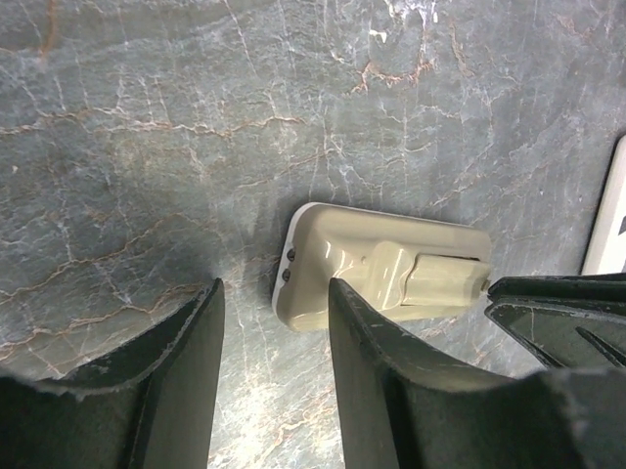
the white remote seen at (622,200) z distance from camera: 0.357 meters.
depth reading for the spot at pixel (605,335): 0.184 meters.
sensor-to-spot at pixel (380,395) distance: 0.067 meters.
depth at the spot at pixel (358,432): 0.087 meters.
